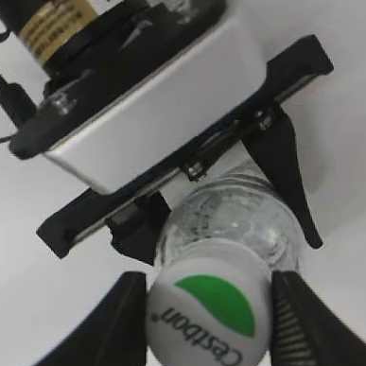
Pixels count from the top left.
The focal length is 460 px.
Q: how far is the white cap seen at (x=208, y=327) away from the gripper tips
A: It's 0.010 m.
